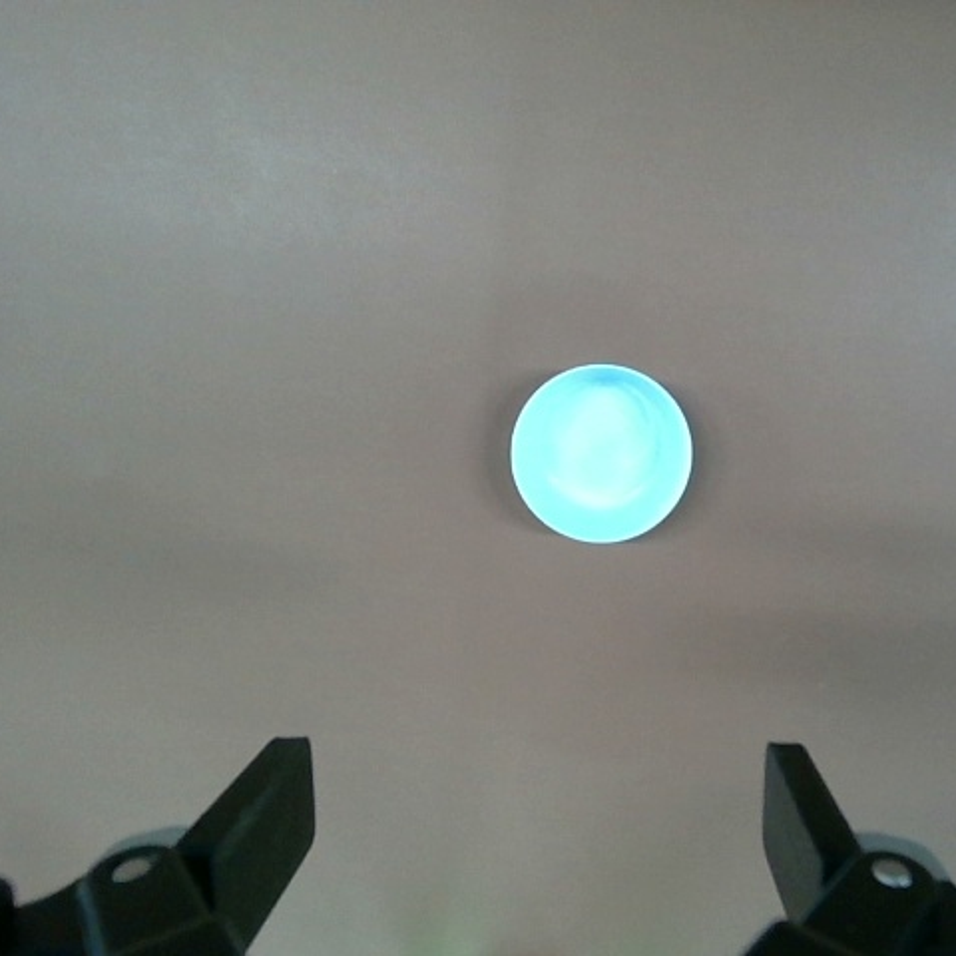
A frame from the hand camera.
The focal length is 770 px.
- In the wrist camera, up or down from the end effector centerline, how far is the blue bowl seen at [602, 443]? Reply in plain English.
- Move 1.7 inches up.
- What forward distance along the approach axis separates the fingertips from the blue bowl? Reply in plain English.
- 15.2 inches ahead.
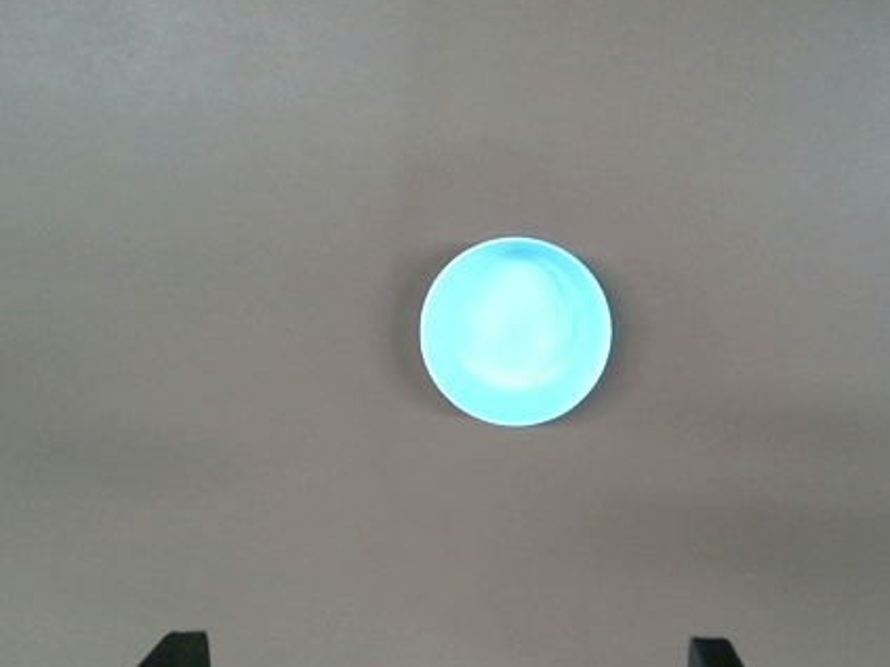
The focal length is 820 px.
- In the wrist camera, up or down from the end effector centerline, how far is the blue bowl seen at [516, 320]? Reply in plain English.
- Move 1.7 inches up.
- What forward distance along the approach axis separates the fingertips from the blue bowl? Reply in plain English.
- 15.1 inches ahead.
